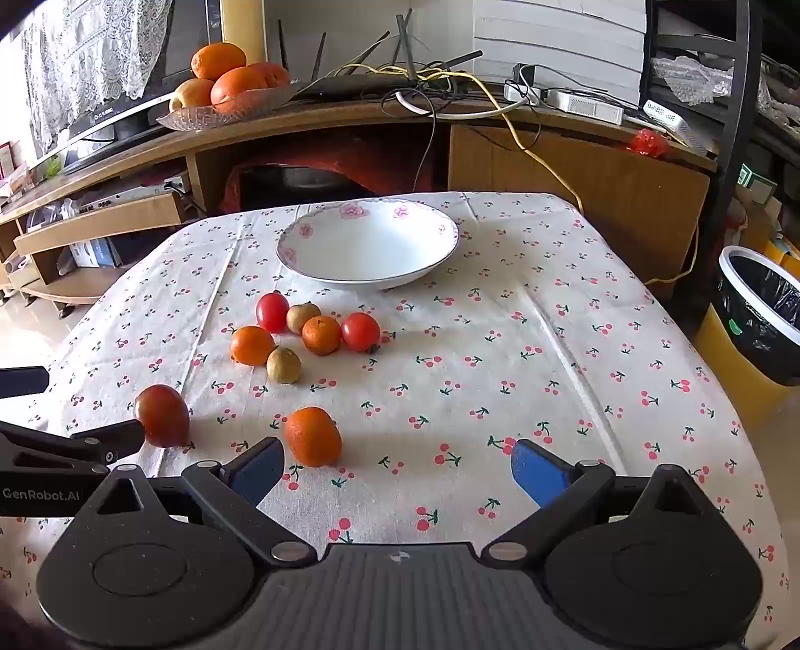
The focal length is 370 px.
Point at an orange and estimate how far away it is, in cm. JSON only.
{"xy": [313, 435], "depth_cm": 19.8}
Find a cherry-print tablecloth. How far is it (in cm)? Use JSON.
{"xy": [500, 350], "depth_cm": 28.2}
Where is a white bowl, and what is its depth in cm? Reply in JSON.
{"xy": [368, 248], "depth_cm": 38.7}
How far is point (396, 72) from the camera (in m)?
0.556
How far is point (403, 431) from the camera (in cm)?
23.3
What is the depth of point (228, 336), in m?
0.300
